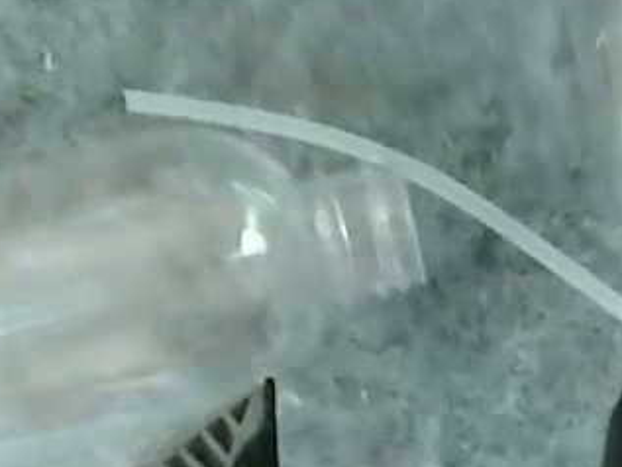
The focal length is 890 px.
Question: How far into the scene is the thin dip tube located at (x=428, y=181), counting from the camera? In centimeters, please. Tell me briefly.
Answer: It's about 12.9 cm away.

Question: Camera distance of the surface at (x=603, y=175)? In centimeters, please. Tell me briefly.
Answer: Close to 12.9 cm.

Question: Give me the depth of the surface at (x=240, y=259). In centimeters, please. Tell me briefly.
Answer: Around 13.3 cm.

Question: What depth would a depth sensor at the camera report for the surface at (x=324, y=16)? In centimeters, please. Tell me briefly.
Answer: Close to 12.6 cm.

